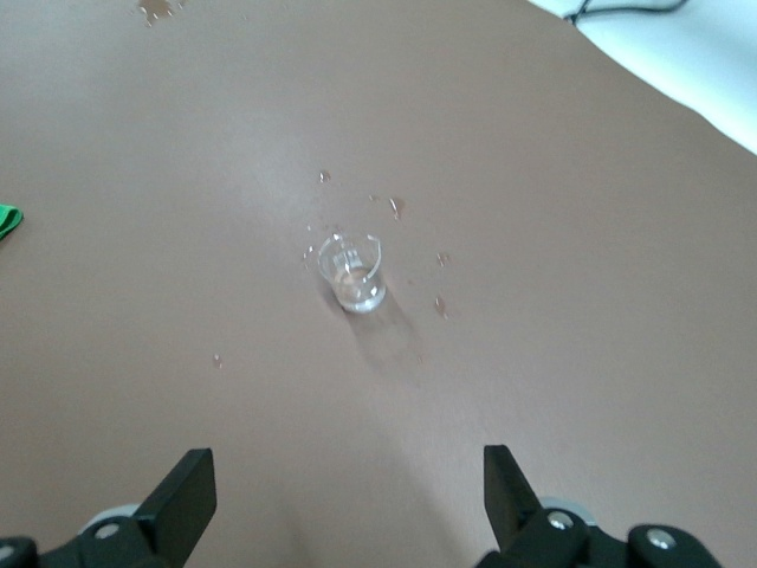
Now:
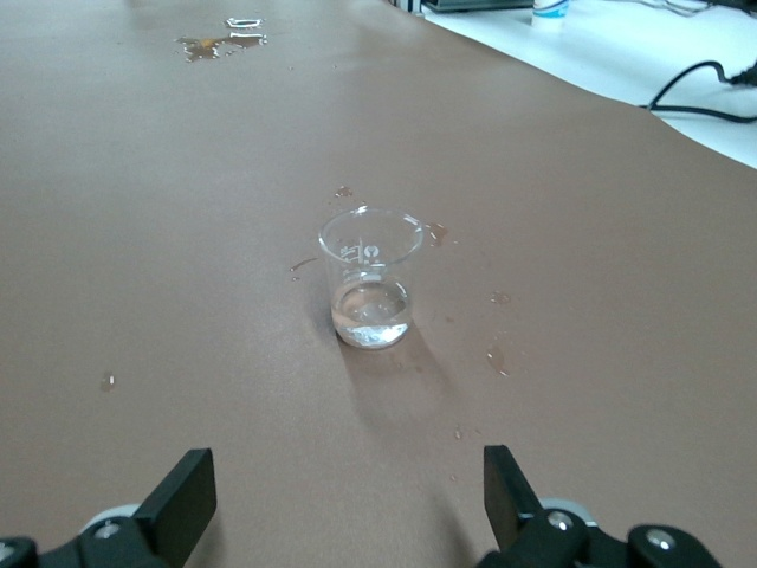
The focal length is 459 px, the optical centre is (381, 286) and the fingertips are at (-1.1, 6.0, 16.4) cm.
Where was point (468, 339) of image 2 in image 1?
[424, 295]
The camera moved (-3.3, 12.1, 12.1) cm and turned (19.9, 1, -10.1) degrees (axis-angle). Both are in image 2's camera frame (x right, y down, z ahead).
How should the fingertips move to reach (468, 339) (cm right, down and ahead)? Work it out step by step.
Same point in image 1: (424, 295)
Lens distortion: small
With the camera's turn undone = (424, 295) rotated by (-19.9, -1, 10.1) degrees = (402, 469)
Shift in y = 469 − 339 = 130 px
Pixels from centre = 469 − 286 = 183 px
Depth = (focal length × move down − pixels from centre × move ahead) / shift = (459 × 12.1 − 183 × 12.1) / 130 = (5553.9 − 2214.3) / 130 = 3339.6 / 130 = 25.7 cm
Right of the camera = (x − centre x) × depth / focal length = (468 − 381) × 25.7 / 459 = 4.9 cm
Down from the camera = (y − centre y) × depth / focal length = (339 − 286) × 25.7 / 459 = 3.0 cm
From the fingertips = (right, down, depth) − fingertips = (4.9, 3.0, 25.7) − (-1.1, 6.0, 16.4) = (6.0, -3.0, 9.3) cm
Is that point where the fingertips would close? no
